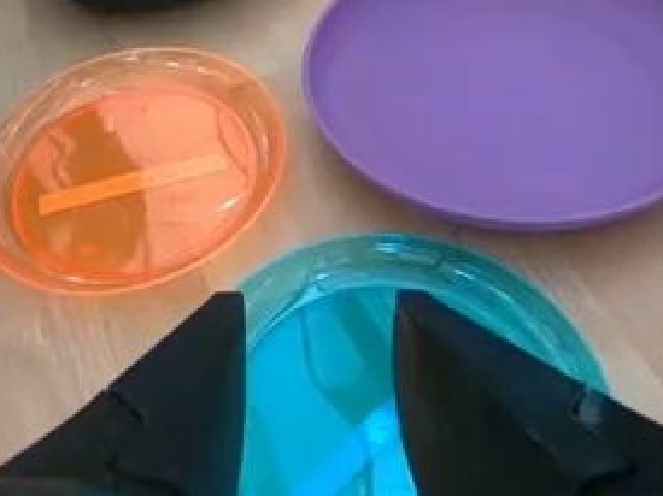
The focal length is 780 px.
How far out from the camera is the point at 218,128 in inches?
15.40

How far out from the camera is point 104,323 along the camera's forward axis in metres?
0.328

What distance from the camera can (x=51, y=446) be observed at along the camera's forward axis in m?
0.062

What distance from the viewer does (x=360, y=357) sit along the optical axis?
0.313 meters

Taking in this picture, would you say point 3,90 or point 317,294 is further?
point 3,90

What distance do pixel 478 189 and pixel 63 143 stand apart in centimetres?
21.0

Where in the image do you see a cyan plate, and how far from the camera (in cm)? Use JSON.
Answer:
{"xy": [331, 405], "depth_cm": 30.2}

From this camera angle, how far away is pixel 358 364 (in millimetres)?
312

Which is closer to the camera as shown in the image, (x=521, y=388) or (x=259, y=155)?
(x=521, y=388)

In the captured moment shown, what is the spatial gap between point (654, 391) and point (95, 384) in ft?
0.696

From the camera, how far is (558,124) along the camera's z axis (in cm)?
37.7

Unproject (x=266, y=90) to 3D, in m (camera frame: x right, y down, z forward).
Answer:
(-0.035, -0.084, 0.406)

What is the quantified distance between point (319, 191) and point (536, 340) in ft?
0.386

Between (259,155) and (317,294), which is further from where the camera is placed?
(259,155)

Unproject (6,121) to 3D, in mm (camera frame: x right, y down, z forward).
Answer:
(-178, -69, 402)

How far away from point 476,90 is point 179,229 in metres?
0.163

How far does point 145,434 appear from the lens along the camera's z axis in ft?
0.212

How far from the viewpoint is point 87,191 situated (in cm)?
37.1
